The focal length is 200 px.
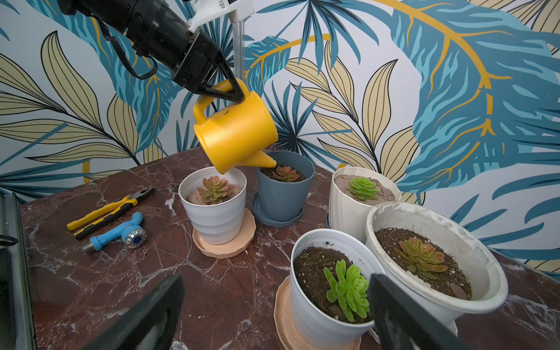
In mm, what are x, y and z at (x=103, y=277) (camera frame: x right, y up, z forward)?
(-306, -174, 349)

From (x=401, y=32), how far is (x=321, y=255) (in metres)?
0.521

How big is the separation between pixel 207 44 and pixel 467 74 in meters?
0.535

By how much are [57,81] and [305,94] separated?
0.678m

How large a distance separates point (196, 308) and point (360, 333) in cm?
24.9

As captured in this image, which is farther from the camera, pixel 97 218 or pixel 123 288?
pixel 97 218

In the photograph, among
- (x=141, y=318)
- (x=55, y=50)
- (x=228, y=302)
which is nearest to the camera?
(x=141, y=318)

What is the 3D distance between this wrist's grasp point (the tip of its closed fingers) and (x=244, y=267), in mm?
319

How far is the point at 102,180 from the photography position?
56.1 cm

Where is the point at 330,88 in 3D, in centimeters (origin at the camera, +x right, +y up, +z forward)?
(17.8, 24.8, 62.8)

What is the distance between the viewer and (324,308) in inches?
9.68

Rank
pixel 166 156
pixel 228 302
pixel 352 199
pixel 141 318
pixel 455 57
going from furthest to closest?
pixel 166 156 → pixel 455 57 → pixel 352 199 → pixel 228 302 → pixel 141 318

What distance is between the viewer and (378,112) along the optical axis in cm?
56.1

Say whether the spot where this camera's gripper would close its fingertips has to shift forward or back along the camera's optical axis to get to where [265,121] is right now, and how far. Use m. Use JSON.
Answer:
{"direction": "forward", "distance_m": 0.219}

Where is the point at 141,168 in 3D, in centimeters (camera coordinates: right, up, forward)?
(-42.2, 1.0, 62.1)

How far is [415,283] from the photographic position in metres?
0.232

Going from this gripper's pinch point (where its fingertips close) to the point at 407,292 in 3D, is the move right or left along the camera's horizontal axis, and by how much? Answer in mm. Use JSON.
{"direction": "right", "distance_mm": 166}

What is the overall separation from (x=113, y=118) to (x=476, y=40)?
0.924 metres

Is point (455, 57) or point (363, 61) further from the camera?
point (363, 61)

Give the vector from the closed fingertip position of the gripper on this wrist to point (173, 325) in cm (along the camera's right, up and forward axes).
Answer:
(-4.5, -1.3, -0.8)

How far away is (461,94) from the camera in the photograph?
44.1 cm

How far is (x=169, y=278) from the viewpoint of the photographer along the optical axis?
0.283 feet

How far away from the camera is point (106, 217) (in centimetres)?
43.5

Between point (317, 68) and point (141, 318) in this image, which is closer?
point (141, 318)

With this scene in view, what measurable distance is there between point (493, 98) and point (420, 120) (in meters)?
0.128

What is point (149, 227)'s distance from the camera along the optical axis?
44.4 cm

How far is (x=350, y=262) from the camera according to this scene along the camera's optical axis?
1.028ft
